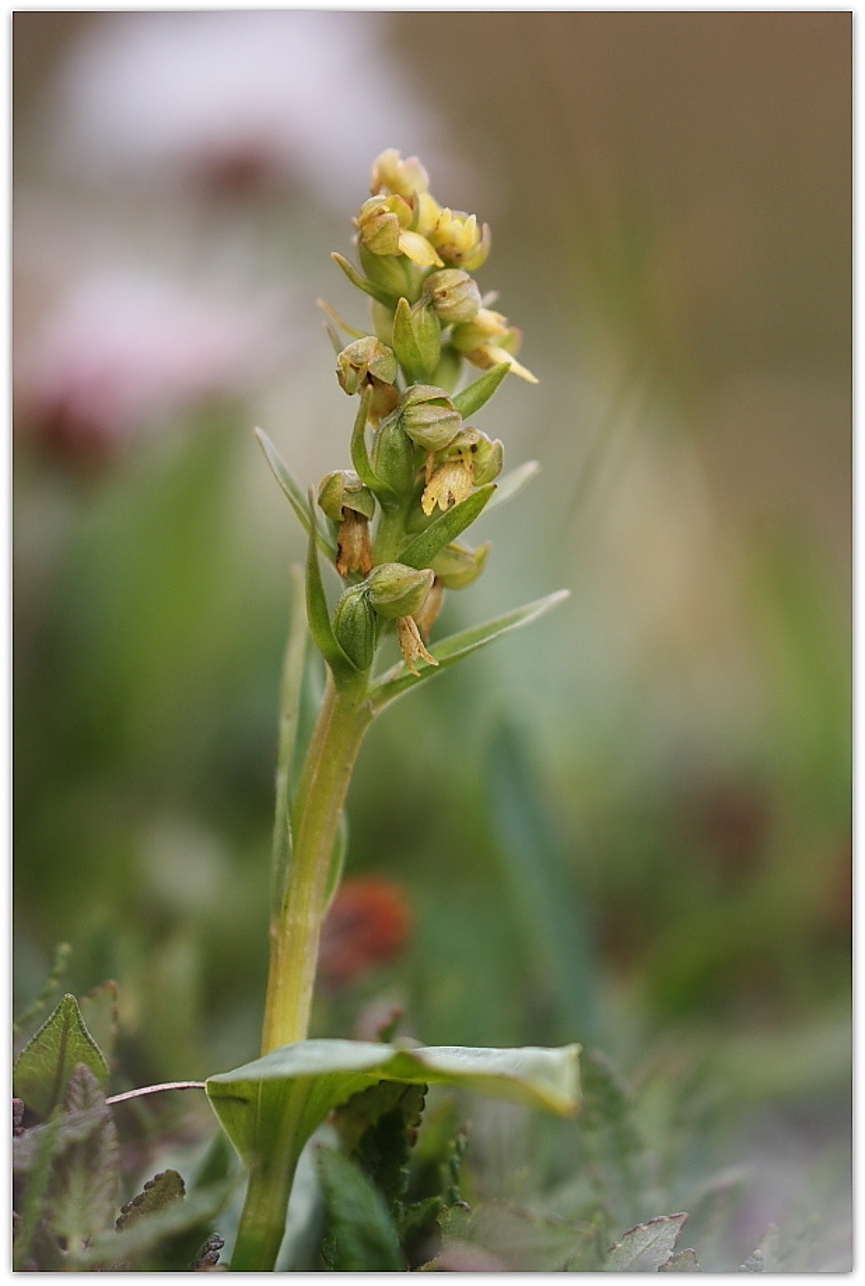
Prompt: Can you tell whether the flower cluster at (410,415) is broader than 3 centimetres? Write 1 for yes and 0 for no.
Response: 0

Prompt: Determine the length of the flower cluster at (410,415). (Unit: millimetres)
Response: approx. 38 millimetres

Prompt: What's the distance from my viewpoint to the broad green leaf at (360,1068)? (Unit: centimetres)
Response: approx. 12.4 centimetres

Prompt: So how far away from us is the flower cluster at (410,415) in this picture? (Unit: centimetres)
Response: approx. 13.2 centimetres

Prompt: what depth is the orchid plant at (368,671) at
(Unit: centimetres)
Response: approx. 13.6 centimetres

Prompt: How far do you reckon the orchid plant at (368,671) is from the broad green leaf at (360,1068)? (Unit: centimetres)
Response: approx. 3.0 centimetres

